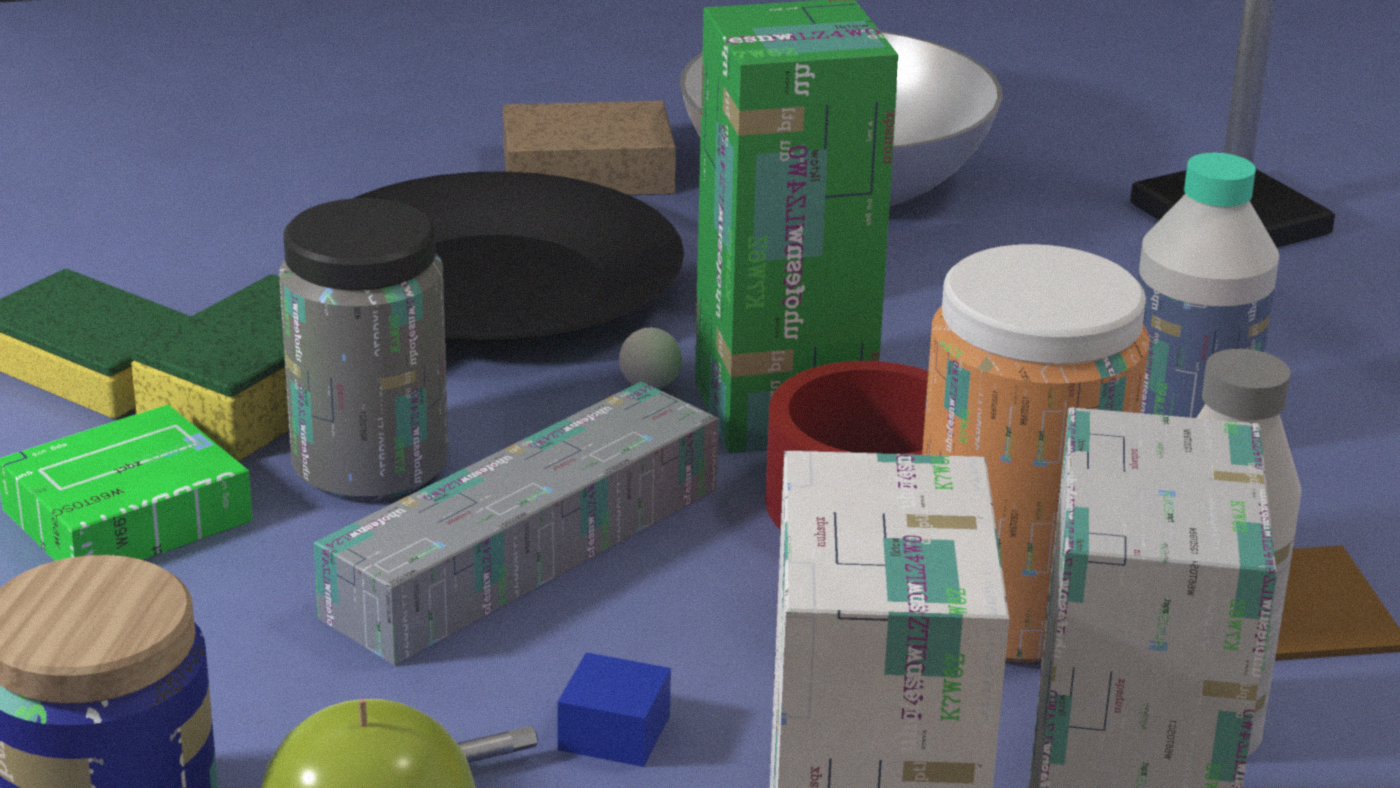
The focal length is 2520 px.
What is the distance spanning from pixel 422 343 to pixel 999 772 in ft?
1.036

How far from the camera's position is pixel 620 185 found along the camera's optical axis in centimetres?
140.7

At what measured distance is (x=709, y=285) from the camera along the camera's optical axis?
117.0 centimetres

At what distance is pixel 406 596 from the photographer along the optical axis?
100.1 cm

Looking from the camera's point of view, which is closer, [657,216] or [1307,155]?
[657,216]

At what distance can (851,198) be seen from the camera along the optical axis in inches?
43.85

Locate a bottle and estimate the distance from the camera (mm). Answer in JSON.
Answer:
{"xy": [1204, 282], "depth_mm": 1124}

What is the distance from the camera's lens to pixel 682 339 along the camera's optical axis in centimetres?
126.2

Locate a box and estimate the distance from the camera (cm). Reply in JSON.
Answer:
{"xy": [513, 521], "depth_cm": 103.7}

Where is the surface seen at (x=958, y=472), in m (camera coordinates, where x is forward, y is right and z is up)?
(0.857, 0.088, -0.027)

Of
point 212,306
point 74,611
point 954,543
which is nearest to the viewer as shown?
point 954,543

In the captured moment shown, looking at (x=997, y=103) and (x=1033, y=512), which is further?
(x=997, y=103)

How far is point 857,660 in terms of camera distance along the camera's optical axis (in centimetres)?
79.0

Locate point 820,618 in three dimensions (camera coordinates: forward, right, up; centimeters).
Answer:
(78.3, 3.7, -7.0)

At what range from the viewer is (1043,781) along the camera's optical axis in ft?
2.729

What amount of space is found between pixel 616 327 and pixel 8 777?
478 millimetres

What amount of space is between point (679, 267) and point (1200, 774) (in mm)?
527

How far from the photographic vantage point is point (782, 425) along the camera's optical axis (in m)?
1.091

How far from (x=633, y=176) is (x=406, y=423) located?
1.126ft
